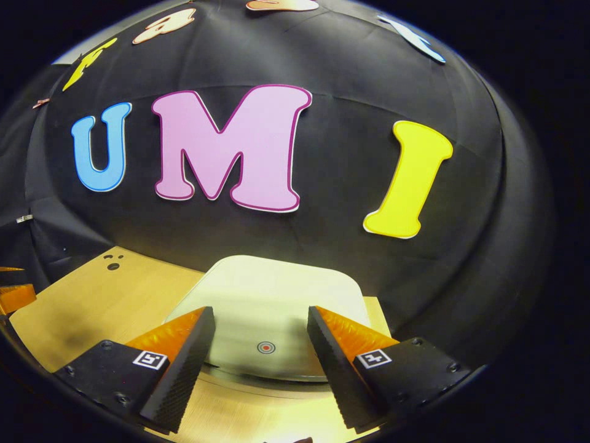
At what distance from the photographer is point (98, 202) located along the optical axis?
40.9cm

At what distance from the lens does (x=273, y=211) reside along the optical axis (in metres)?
0.41

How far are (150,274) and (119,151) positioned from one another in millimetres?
473

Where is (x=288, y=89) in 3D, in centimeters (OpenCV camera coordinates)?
(0.3, -27.6, 28.9)

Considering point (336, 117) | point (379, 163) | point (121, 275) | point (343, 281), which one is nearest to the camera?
point (343, 281)

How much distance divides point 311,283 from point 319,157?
0.832ft

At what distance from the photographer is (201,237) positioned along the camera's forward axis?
1.580 feet

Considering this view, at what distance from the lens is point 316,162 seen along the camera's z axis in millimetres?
359

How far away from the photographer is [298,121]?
0.32 m

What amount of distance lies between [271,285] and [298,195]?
8.85 inches

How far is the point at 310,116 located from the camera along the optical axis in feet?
1.04

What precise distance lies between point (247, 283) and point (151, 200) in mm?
397

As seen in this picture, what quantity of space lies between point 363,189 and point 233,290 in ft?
1.05

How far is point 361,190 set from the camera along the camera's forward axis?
1.262 feet

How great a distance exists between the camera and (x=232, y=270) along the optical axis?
24.7 centimetres

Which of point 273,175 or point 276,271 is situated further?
point 273,175

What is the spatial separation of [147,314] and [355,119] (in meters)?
0.71

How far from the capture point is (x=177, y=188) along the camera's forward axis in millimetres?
390

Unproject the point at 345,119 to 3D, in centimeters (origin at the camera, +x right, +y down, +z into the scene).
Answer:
(10.3, -21.2, 31.4)

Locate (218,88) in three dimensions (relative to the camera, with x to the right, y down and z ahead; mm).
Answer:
(-133, -302, 284)

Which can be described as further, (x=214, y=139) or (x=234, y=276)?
(x=214, y=139)

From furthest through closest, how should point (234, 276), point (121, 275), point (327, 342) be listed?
1. point (121, 275)
2. point (234, 276)
3. point (327, 342)

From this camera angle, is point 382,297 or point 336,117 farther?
point 382,297
